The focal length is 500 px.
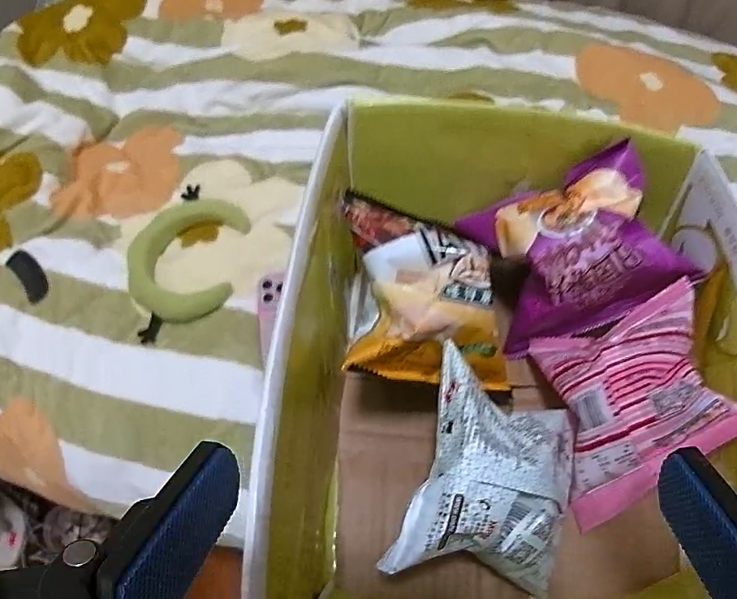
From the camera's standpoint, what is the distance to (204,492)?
9.3cm

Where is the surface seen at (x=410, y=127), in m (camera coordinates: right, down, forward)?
(0.021, -0.096, 0.269)

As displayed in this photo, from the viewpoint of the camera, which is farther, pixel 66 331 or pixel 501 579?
pixel 66 331

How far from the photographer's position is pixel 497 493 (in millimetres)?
188

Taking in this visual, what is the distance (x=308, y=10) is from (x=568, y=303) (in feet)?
2.791

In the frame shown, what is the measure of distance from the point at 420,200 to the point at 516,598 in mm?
234

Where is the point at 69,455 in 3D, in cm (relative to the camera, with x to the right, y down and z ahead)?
(-35.9, 17.5, 49.1)

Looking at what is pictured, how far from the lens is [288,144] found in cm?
66.4

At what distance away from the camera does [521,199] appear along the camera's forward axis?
0.286 metres

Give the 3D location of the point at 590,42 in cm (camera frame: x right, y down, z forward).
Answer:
(38.5, -47.6, 76.0)

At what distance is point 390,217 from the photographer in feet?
0.868

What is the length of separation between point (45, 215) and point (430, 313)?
2.104 feet

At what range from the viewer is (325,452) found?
0.809ft

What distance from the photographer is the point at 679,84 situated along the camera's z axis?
28.01 inches

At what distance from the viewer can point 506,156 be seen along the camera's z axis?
0.910 feet

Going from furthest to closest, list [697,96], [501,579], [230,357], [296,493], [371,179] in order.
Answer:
[697,96] > [230,357] > [371,179] > [501,579] > [296,493]

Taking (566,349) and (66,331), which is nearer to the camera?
(566,349)

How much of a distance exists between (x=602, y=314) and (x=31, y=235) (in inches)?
28.14

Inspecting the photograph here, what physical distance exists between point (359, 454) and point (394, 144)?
0.578 feet

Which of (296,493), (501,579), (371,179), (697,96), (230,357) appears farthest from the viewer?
(697,96)

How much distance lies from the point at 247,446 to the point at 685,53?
107.1 cm

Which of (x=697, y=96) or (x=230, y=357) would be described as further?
(x=697, y=96)

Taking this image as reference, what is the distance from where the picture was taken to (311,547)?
205mm
